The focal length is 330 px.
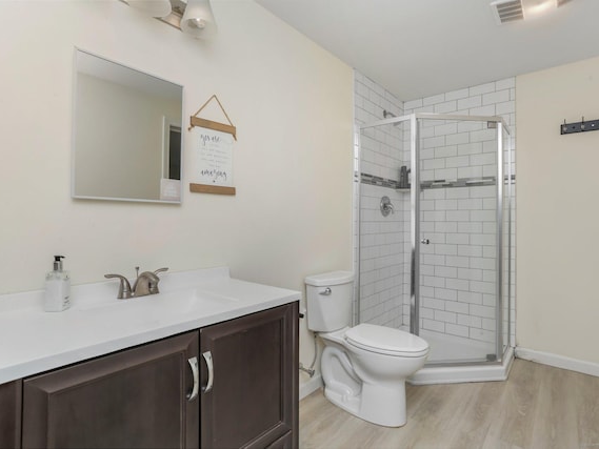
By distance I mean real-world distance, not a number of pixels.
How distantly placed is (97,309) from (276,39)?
177cm

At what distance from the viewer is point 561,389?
2.27 metres

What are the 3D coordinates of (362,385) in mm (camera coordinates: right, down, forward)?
(381, 971, 1987)

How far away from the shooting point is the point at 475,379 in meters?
2.38

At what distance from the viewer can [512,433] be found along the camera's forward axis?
1783 millimetres

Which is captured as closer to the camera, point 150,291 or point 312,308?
point 150,291

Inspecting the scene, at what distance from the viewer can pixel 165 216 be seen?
4.88 feet

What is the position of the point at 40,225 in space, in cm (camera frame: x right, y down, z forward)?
(-91, 0, 115)

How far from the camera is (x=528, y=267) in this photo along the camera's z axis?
280 cm

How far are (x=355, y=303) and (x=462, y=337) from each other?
109 cm

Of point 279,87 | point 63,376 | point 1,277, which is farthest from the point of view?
point 279,87

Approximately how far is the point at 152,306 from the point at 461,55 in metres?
2.70

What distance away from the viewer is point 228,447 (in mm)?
1094

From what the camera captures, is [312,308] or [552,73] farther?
[552,73]

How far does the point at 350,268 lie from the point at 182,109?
172 cm

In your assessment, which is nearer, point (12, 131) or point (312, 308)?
point (12, 131)

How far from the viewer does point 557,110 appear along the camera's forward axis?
2674mm

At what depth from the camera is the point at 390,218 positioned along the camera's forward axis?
118 inches

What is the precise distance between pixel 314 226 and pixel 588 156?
86.4 inches

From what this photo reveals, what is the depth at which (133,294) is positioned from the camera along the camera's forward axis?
130cm

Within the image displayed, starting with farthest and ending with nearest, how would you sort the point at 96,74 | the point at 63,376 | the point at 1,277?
the point at 96,74
the point at 1,277
the point at 63,376

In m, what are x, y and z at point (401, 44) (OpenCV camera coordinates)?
(0.73, -1.28, 2.35)

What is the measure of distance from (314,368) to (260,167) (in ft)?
4.62
